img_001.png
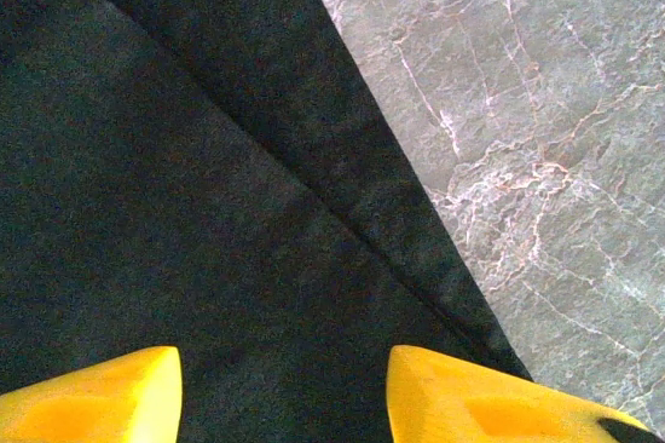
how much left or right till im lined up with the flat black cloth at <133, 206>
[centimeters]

3.9 centimetres to the left.

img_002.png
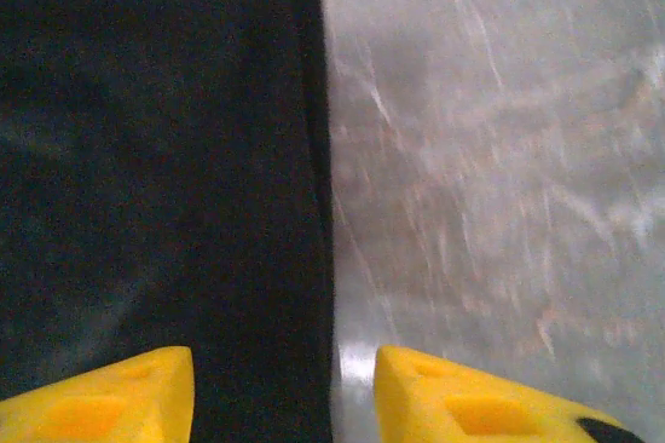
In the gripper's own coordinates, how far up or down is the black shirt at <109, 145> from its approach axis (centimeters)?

3.5 centimetres up.

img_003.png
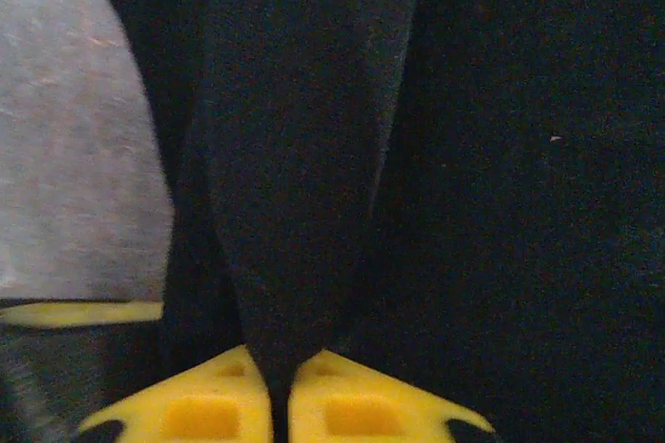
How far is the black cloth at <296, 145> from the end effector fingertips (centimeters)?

Roughly 4.4 centimetres.

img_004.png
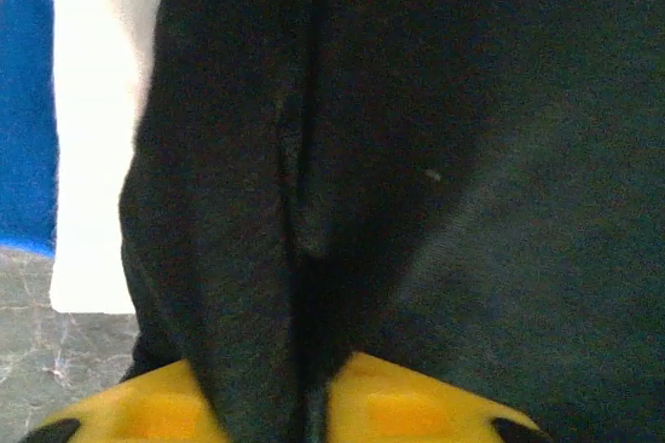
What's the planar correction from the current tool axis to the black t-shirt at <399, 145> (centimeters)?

2.6 centimetres to the right, 3.5 centimetres up.

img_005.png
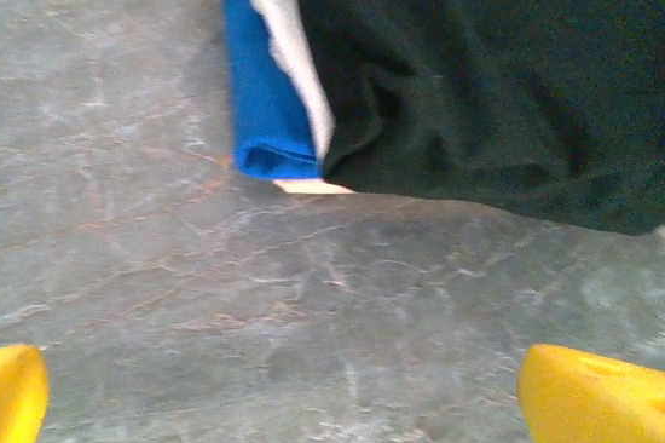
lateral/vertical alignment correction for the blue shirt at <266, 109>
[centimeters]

0.7 centimetres to the left, 1.5 centimetres up.

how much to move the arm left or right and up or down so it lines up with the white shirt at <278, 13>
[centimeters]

0.3 centimetres to the left, 5.0 centimetres up.

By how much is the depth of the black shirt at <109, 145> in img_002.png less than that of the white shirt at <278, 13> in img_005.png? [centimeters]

11.7 centimetres.

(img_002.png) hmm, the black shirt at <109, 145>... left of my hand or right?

Left.

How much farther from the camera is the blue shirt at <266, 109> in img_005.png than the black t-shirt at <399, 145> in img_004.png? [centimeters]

9.6 centimetres.

